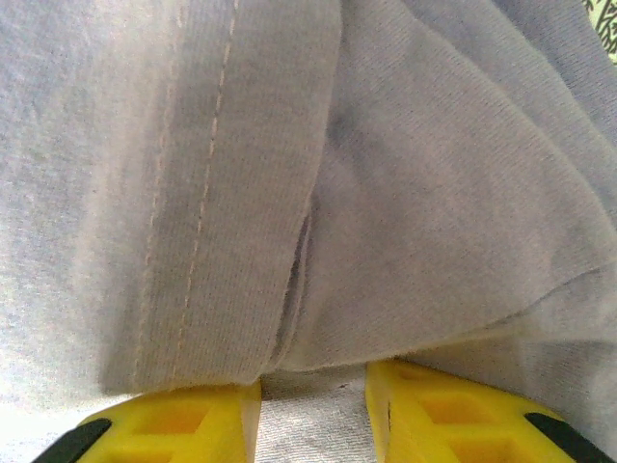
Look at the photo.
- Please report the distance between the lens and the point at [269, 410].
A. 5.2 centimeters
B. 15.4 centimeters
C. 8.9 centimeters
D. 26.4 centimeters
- C
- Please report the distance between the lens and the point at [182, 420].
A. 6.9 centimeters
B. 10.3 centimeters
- A
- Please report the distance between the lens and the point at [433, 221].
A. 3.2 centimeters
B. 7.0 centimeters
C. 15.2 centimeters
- B
